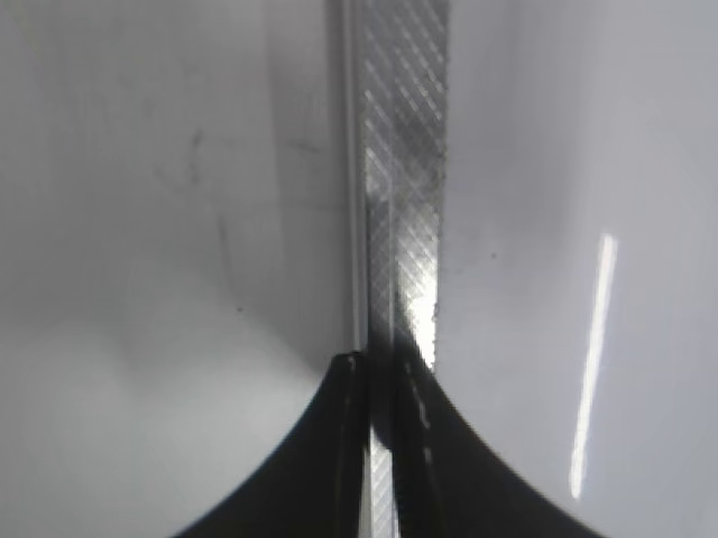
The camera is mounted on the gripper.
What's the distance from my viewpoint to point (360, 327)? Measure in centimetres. Approx. 11.8 centimetres.
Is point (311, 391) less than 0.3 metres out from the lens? Yes.
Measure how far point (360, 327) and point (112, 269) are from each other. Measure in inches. Approx. 2.0 inches.
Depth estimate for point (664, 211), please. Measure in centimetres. Approx. 12.7 centimetres.
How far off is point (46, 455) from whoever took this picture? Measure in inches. Approx. 4.7 inches.
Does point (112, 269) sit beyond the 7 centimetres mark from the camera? Yes.
